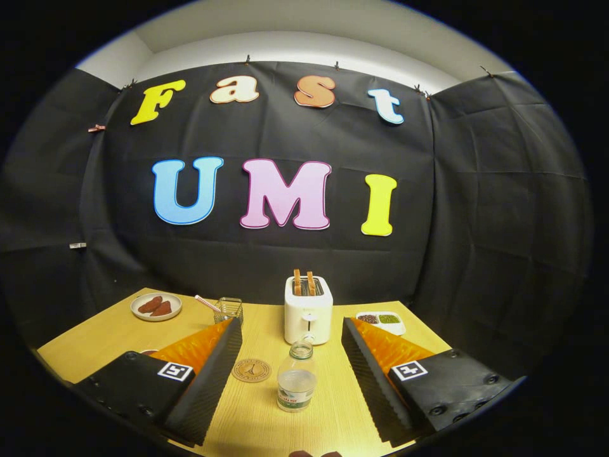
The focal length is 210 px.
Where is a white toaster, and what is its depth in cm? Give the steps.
Location: (307, 308)
Endpoints: (284, 310), (332, 310)
Size in the image = 332 − 284 = 48 px
Real size ≈ 11.1 cm
Distance = focal length × real size ÷ size in the image = 210 × 11.1 ÷ 48 = 48.6 cm
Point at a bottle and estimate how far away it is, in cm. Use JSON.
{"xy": [296, 372], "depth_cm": 22.4}
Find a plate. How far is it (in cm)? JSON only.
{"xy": [146, 297], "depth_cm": 62.4}
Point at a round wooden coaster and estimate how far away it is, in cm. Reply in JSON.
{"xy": [251, 370], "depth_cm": 36.1}
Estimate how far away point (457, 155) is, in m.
0.695
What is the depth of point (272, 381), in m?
0.326
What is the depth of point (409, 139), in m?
0.780
